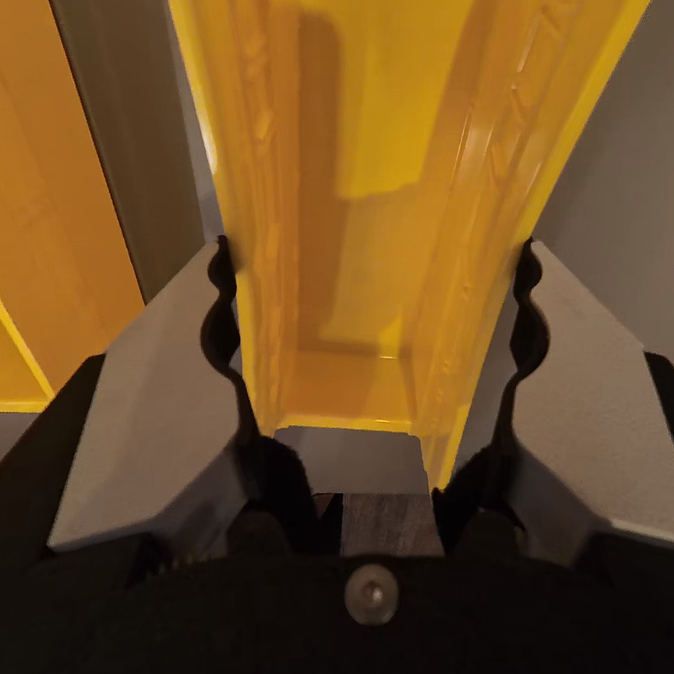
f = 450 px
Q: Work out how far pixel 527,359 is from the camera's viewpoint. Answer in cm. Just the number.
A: 10.0
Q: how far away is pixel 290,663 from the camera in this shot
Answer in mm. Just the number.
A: 49
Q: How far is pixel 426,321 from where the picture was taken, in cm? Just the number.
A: 23.2
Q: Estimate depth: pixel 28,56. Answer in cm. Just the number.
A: 16.4
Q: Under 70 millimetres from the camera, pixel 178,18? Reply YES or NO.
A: NO
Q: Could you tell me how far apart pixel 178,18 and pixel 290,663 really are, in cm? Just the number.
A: 11.0
